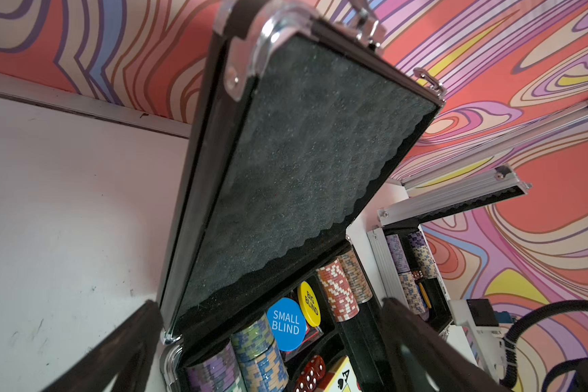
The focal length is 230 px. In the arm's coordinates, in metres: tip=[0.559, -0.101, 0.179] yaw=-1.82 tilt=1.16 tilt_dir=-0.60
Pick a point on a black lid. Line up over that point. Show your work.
Black lid: at (292, 169)
Where the gripper would land: (175, 326)
Error right in the picture ≈ 0.017 m
Error up in the picture ≈ 0.076 m
Picture right, in the arm's axes = (cos(yaw), sin(yaw)) = (cos(-1.82), sin(-1.82)) = (-0.247, -0.969)
Picture up, in the arm's axes = (-sin(yaw), cos(yaw)) = (0.969, -0.247)
Move = error right × picture right + error up × picture up = 0.017 × (-0.247, -0.969) + 0.076 × (0.969, -0.247) = (0.069, -0.035) m
New position = tip + move = (0.559, -0.101) + (0.069, -0.035) = (0.628, -0.136) m
Distance to move = √(0.069² + (-0.035)²) = 0.077 m
Lined up already (within 0.02 m)? 0.077 ≥ 0.02, so no
